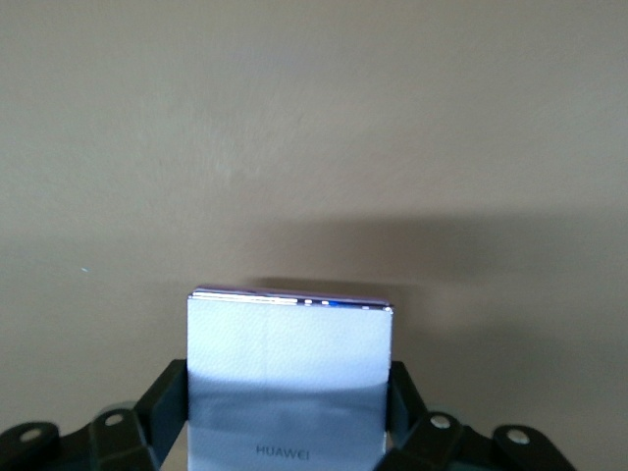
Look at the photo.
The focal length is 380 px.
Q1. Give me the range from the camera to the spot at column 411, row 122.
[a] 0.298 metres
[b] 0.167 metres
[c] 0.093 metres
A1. [b] 0.167 metres

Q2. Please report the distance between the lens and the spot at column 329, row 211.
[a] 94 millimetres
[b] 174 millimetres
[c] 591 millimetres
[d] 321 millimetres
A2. [b] 174 millimetres

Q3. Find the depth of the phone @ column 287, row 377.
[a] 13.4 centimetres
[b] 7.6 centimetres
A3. [a] 13.4 centimetres

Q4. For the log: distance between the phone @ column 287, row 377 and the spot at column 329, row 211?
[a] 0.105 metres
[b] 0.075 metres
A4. [b] 0.075 metres

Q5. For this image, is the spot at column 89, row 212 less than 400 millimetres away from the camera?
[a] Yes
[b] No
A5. [a] Yes

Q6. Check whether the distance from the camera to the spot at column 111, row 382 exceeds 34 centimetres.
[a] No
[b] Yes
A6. [a] No

